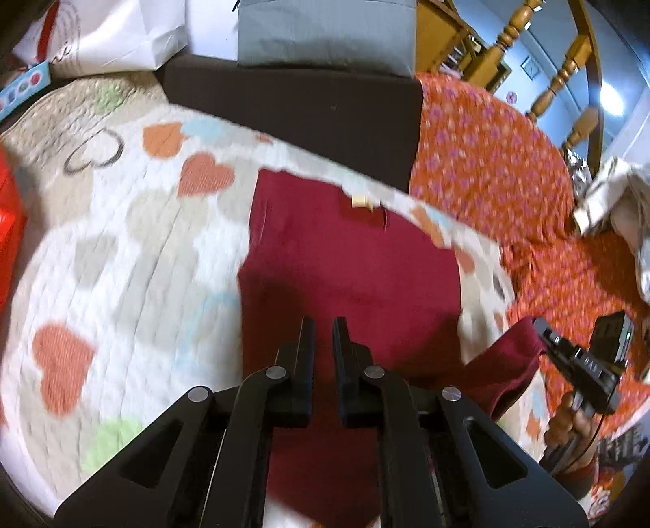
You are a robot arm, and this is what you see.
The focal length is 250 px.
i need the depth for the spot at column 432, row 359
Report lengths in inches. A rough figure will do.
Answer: about 13in
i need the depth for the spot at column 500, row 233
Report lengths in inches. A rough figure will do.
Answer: about 26in
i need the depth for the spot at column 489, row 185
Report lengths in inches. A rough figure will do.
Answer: about 21in
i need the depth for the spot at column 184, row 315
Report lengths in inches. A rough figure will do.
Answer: about 9in
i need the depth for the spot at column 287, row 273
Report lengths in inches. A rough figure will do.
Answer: about 11in
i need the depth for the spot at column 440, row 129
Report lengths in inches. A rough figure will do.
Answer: about 17in
